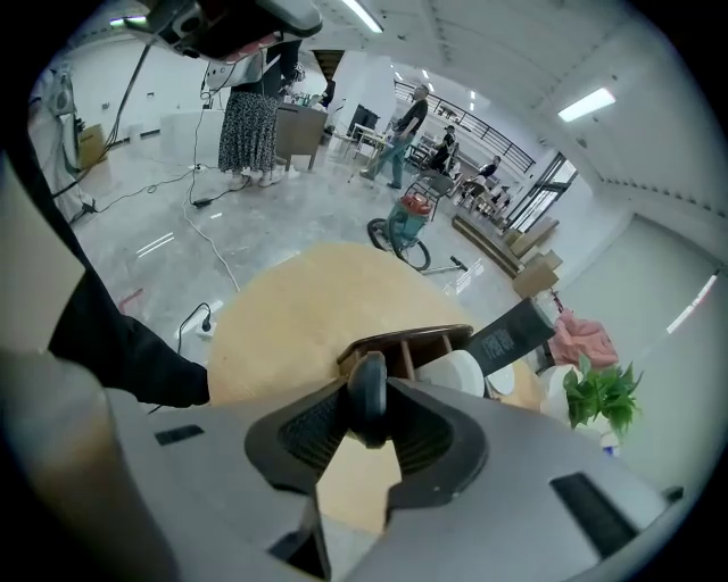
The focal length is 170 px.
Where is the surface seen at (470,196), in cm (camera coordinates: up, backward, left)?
(214.5, -320.5, -232.2)

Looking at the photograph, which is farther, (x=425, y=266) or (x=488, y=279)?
(x=488, y=279)

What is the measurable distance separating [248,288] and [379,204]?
2.113 m

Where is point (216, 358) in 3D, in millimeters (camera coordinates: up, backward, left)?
(-83, -164, 186)

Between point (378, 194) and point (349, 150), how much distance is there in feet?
6.727

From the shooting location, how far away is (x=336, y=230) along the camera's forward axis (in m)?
1.272

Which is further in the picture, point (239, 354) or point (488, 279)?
point (488, 279)

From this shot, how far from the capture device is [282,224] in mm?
1072

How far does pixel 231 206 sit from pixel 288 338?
1353mm

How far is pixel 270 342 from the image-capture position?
208mm

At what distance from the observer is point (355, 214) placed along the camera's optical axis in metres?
1.577

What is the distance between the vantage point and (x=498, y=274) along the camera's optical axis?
2.439 metres

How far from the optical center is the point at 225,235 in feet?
2.682

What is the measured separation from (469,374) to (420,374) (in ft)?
0.185

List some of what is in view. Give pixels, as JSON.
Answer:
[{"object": "remote control", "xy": [365, 391]}]

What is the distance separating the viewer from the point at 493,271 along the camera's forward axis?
2383 mm

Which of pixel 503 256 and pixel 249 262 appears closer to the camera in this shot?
pixel 249 262

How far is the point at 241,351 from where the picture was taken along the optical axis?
0.184m
